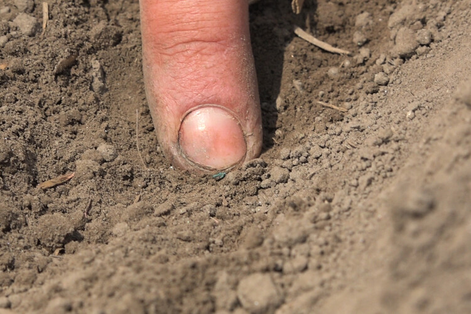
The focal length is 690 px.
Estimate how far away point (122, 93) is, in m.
0.136
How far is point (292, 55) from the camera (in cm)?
13.9
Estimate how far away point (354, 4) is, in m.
0.143
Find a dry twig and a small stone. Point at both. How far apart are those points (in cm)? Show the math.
Dry twig: pixel (318, 42), depth ≈ 14.1 cm
Small stone: pixel (97, 77), depth ≈ 13.3 cm
Offset across the image ≈ 4.4 cm
Depth offset = 14.1 − 13.3 = 0.8 cm
Straight-line distance = √(offset across the image² + depth offset²) = √(4.4² + 0.8²) = 4.5 cm
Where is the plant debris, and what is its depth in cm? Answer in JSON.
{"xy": [56, 181], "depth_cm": 11.8}
